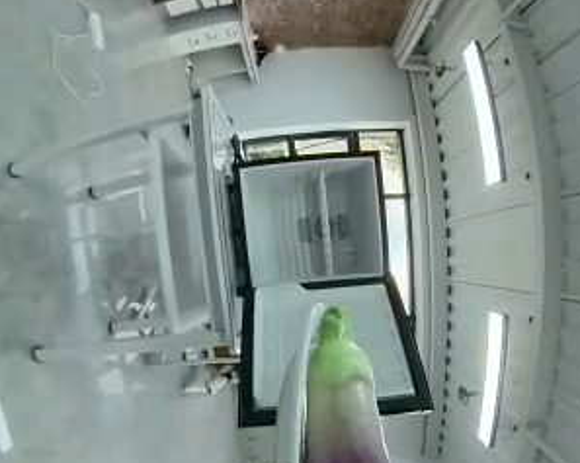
Prompt: Can you tell if pixel x=526, y=270 is closer to the camera than pixel x=471, y=221?
Response: Yes

Prompt: Which would the camera see as farther away: pixel x=432, y=362 or pixel x=172, y=378?
Response: Pixel x=432, y=362

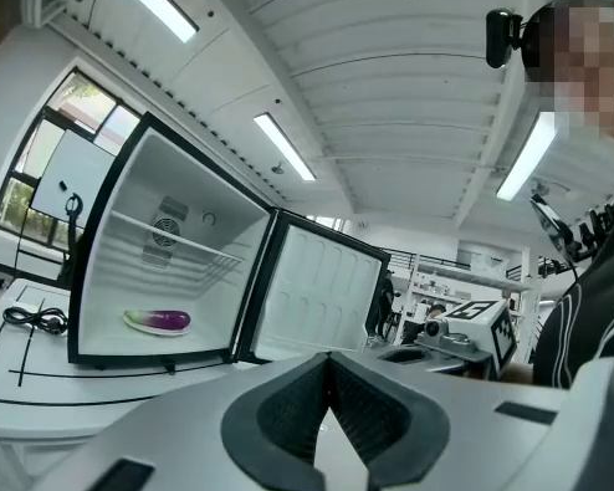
Prompt: Can you tell if the eggplant at x=167, y=320 is closer to the camera than pixel x=363, y=180?
Response: Yes

Prompt: Which would the camera see as farther away: pixel x=326, y=276 or pixel x=274, y=152?
Response: Pixel x=274, y=152

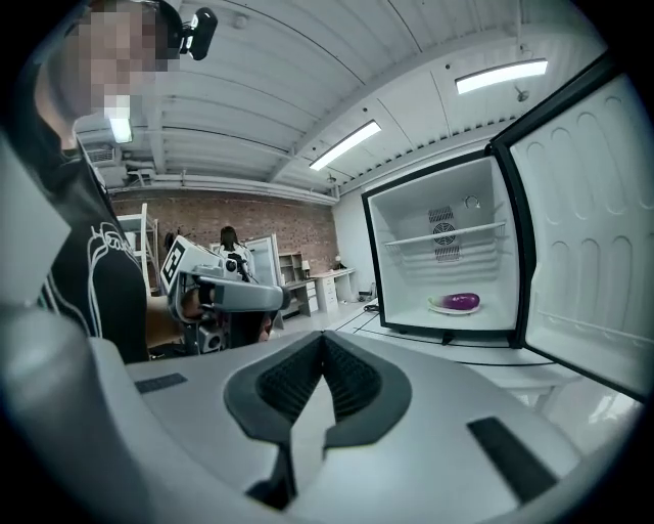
Prompt: Can you tell if the eggplant at x=462, y=302 is closer to the camera than pixel x=438, y=143?
Response: Yes

Prompt: Which would the camera see as farther away: pixel x=366, y=252 or pixel x=454, y=231?
Response: Pixel x=366, y=252

